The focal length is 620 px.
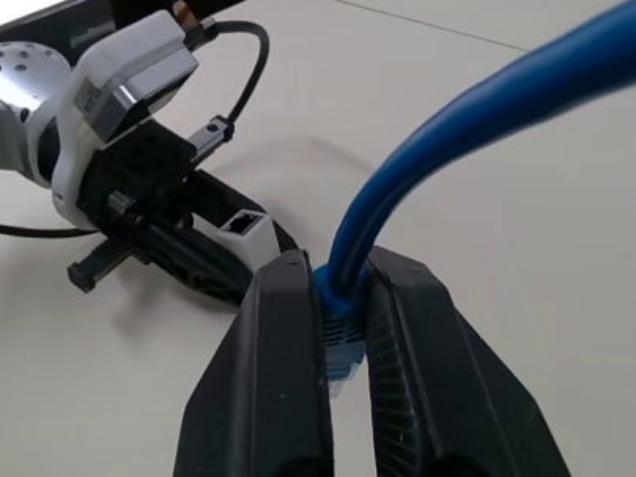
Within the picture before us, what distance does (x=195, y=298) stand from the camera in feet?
0.950

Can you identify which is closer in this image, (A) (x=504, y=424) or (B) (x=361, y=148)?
(A) (x=504, y=424)

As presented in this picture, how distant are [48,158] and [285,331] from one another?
0.826ft

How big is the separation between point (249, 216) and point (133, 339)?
0.078 m

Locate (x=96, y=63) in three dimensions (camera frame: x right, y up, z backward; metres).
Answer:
(-0.082, 0.065, -0.221)

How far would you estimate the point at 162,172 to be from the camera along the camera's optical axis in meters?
0.276

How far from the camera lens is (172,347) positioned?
0.876ft

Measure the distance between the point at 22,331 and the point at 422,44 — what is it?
0.340 m

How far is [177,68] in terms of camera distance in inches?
9.16

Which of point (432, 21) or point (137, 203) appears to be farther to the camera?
point (432, 21)

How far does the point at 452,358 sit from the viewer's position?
0.228 feet

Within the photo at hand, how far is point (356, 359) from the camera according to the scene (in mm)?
99

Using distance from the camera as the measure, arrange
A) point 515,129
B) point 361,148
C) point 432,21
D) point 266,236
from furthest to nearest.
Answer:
point 432,21, point 361,148, point 266,236, point 515,129

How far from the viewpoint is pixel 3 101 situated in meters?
0.283

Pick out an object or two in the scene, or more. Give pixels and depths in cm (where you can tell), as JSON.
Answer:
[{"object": "cable", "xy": [515, 95]}, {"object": "coupler", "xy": [243, 221], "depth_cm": 27.2}]

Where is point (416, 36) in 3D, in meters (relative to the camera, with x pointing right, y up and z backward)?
(0.077, 0.158, -0.482)

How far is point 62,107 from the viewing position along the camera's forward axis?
24.9 cm

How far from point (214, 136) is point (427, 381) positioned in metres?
0.272
